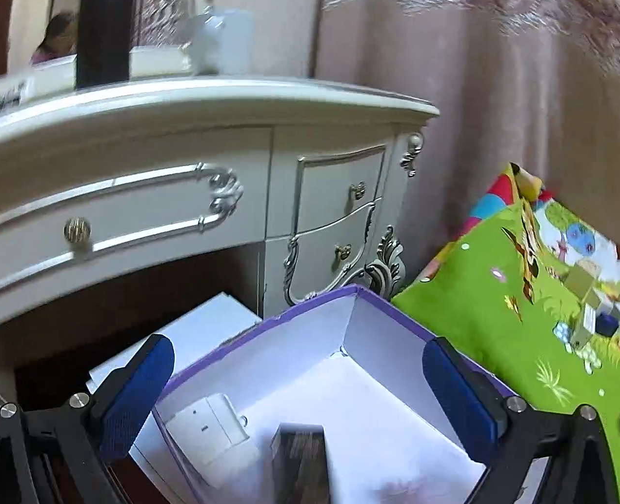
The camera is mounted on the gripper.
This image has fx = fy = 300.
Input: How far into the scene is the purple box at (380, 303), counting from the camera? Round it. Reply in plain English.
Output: 31 cm.
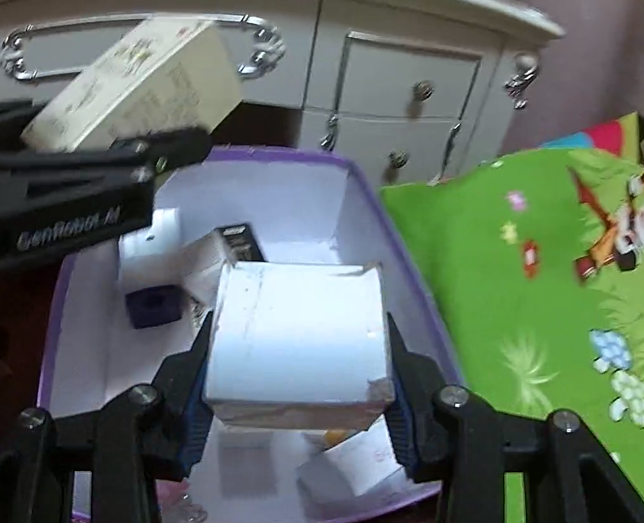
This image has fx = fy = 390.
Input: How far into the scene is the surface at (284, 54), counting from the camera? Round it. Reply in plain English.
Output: 42 cm.
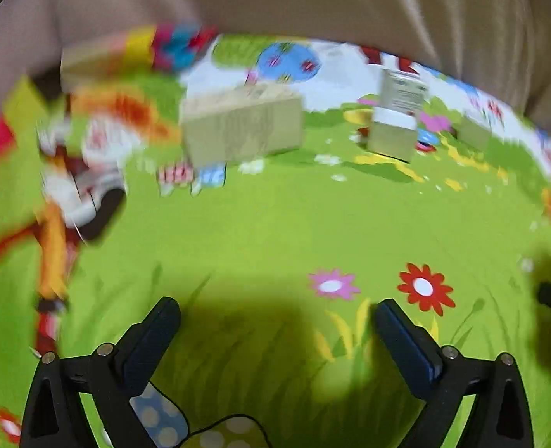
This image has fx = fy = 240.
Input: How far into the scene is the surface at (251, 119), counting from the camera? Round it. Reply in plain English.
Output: 17 cm.
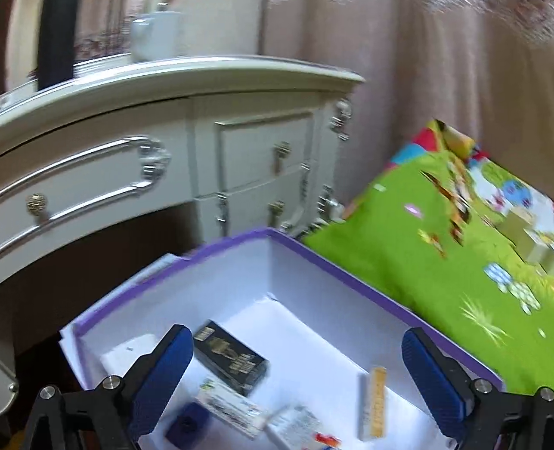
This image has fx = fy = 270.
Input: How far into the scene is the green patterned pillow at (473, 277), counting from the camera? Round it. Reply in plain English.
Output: 25 cm.
